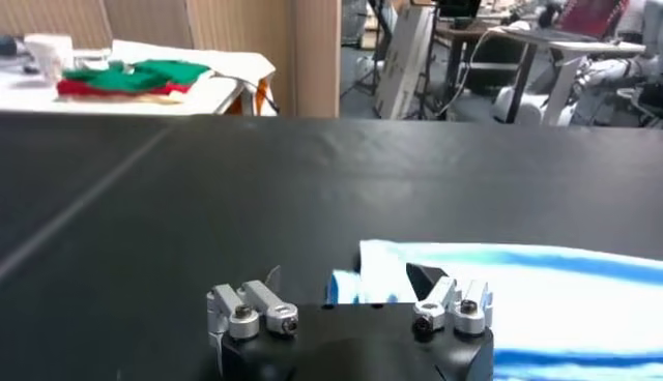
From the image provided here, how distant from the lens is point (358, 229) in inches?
12.96

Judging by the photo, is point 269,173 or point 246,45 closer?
point 269,173

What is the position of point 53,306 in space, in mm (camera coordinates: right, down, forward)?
(-203, 84, 246)

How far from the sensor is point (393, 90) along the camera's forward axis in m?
2.635

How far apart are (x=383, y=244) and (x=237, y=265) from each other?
12.5 centimetres

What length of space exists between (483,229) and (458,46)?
1998 mm

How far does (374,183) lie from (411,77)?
221.1cm

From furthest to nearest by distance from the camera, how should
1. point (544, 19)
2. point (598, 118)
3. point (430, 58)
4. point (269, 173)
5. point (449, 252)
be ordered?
point (598, 118)
point (544, 19)
point (430, 58)
point (269, 173)
point (449, 252)

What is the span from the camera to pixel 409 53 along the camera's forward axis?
233.1cm

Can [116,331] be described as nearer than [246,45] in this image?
Yes

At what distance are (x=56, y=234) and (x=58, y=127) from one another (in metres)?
0.295

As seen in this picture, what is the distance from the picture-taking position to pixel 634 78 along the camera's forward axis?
1673 millimetres

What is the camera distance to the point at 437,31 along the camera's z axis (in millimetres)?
2162

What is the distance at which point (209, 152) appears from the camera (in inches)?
18.03

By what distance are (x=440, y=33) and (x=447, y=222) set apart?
2.132m

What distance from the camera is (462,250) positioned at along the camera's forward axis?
28.5 centimetres

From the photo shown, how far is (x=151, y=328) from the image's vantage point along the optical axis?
0.765ft

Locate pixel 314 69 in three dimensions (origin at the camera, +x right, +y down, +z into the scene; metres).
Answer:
(-0.082, -0.573, 1.601)

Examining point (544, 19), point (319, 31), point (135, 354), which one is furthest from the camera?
point (544, 19)

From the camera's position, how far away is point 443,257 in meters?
0.287

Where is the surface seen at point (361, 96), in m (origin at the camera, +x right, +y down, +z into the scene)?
(0.298, -0.968, 3.478)

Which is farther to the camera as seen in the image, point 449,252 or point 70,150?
point 70,150

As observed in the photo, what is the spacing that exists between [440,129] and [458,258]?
306 mm
